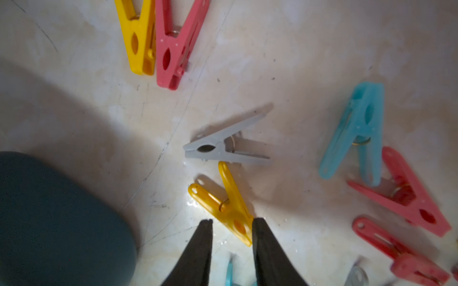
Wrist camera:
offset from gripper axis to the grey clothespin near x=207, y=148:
Left: 0.020 meters, up: 0.037 meters
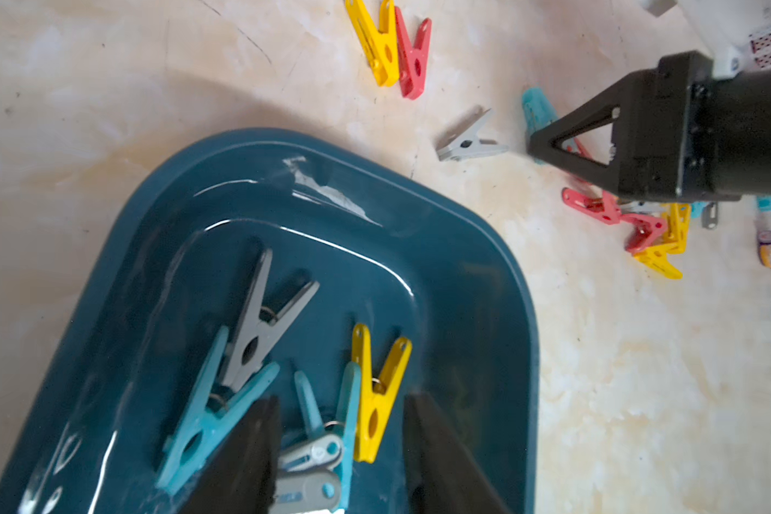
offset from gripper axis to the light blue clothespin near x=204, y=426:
Left: 0.052 meters, down: 0.046 meters
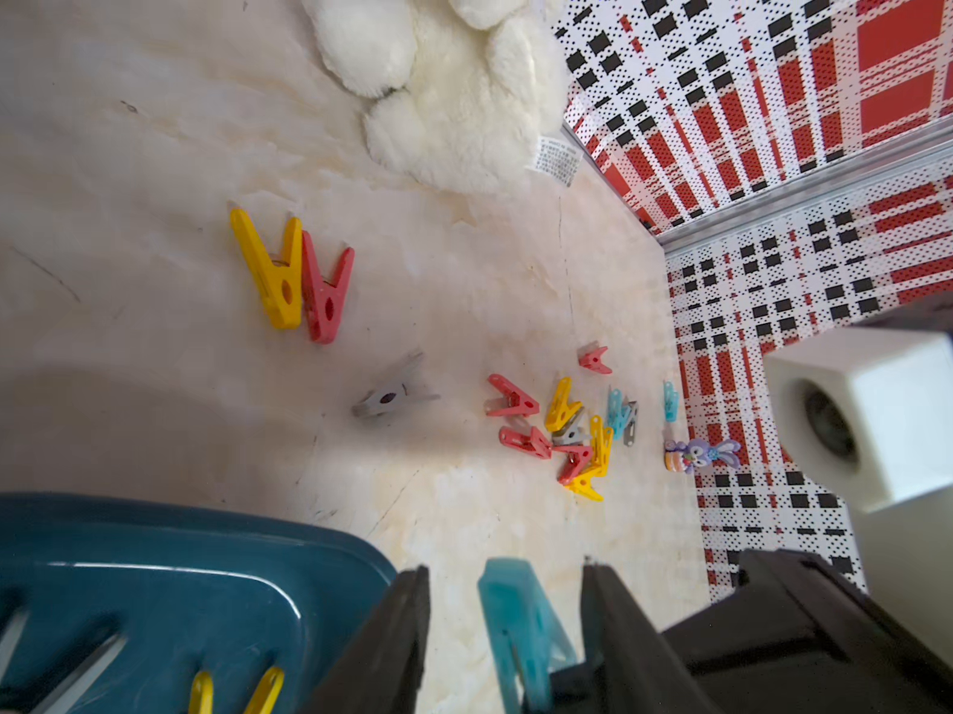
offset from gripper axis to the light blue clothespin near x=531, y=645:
Right: 0.007 meters, down: 0.015 meters
